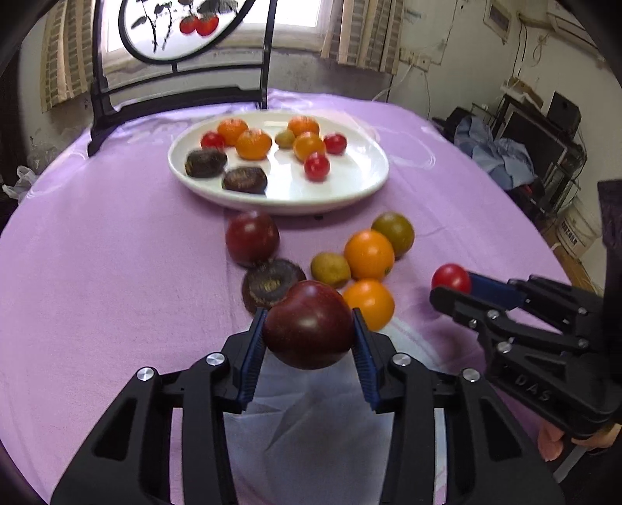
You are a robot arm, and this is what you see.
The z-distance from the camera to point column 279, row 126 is 0.325 m.
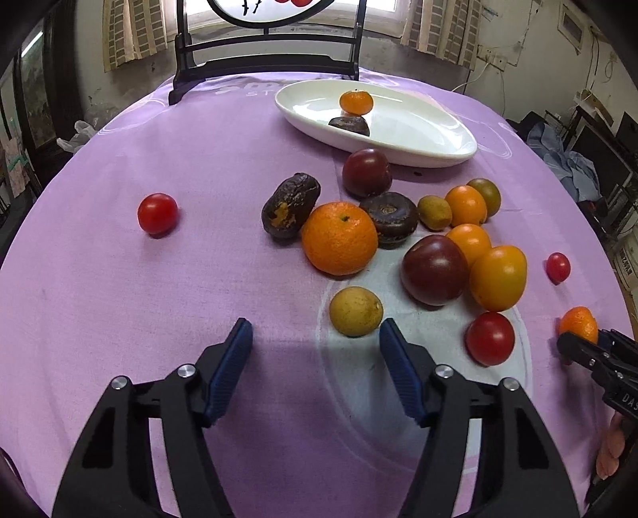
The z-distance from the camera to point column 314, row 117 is 0.263 m.
